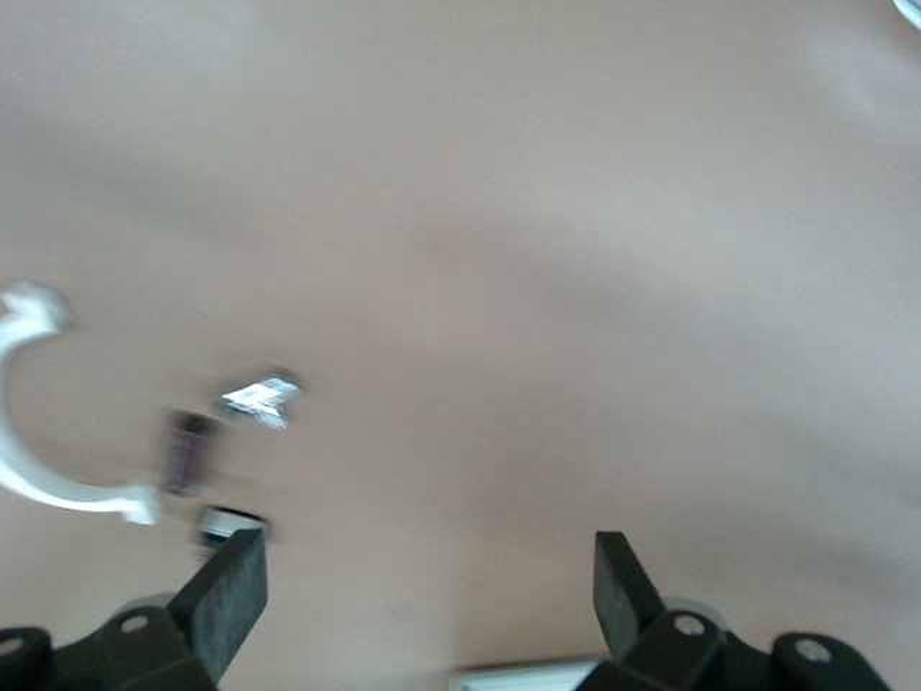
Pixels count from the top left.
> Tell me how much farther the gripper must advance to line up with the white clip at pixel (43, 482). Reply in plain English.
Along the gripper's pointing direction, the white clip at pixel (43, 482) lies ahead of the fingertips by 270mm.
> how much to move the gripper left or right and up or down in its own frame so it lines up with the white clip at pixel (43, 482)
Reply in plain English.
To center the white clip at pixel (43, 482) on the tool axis, the gripper moves 325mm left and 66mm down.
